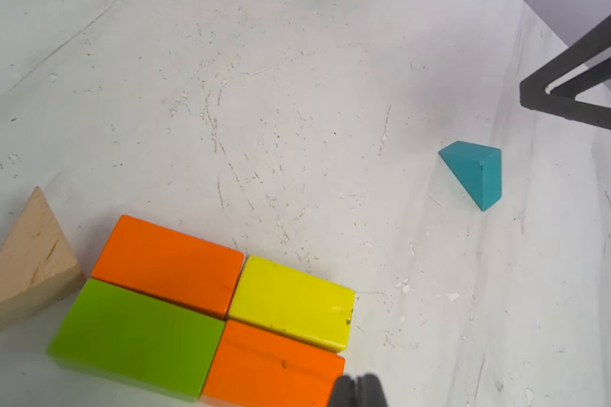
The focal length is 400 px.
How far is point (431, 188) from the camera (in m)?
0.315
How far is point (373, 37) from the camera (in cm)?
37.9
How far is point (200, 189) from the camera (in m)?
0.242
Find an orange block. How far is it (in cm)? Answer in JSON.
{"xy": [157, 262], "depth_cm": 18.5}
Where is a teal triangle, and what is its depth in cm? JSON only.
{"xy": [474, 160], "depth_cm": 31.7}
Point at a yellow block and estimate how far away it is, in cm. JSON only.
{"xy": [284, 301], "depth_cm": 19.9}
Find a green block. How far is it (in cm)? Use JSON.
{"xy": [133, 338], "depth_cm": 16.7}
